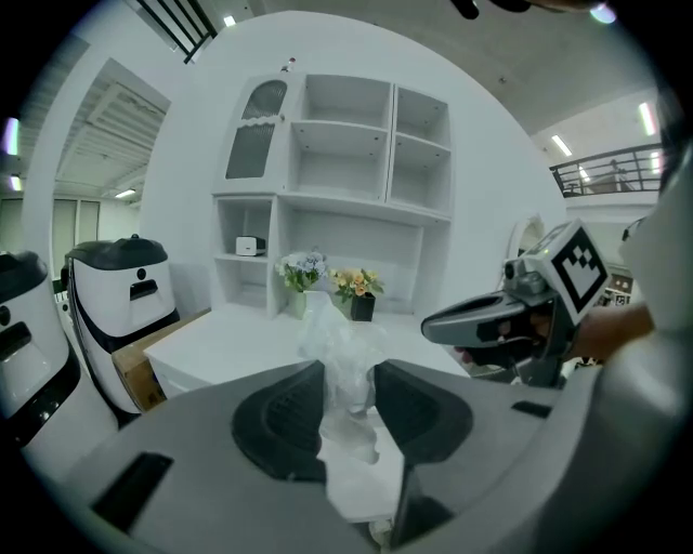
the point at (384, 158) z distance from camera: 21 in
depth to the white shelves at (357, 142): 24 in
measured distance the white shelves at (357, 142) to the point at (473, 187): 27 in
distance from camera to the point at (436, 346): 23 in
